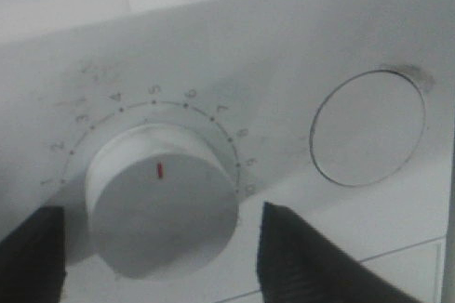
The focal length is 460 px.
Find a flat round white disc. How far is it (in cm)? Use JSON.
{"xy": [368, 129], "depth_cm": 13.4}
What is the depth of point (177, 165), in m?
0.109
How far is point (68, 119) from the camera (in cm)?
11.6
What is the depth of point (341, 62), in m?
0.126
